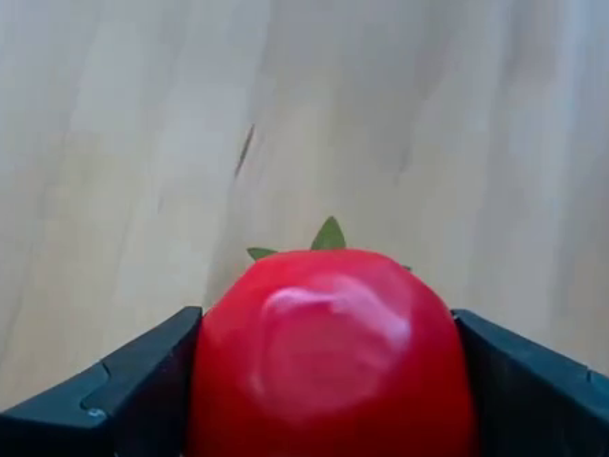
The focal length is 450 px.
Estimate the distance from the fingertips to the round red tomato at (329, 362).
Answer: 1.2 inches
